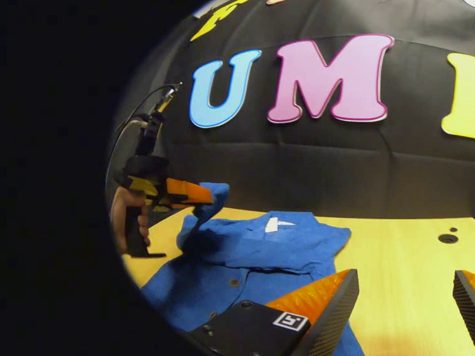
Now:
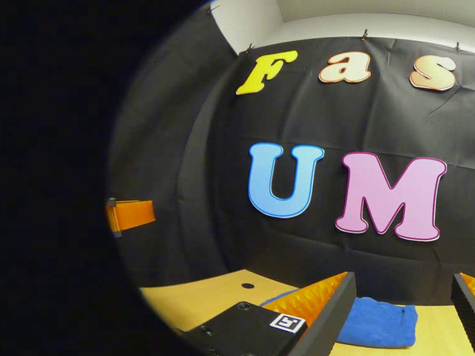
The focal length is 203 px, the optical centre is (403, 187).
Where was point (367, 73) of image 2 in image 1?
out of view
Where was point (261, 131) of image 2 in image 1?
[206, 56]
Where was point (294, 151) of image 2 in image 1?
[232, 59]
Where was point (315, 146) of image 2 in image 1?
[253, 50]
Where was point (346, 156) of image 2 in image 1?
[281, 48]
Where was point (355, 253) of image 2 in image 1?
[290, 147]
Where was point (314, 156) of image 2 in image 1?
[250, 57]
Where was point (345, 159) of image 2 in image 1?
[280, 51]
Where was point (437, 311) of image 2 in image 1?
[392, 222]
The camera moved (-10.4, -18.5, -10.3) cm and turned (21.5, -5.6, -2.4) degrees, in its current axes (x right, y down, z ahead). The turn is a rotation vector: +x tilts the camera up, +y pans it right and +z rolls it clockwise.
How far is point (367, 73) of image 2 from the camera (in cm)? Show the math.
Same point in image 1: out of view, so can't triangulate
Depth ~ 71.2 cm
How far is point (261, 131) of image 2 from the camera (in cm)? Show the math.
Same point in image 1: (206, 56)
Lens distortion: too large to triangulate
Depth ~ 62.5 cm
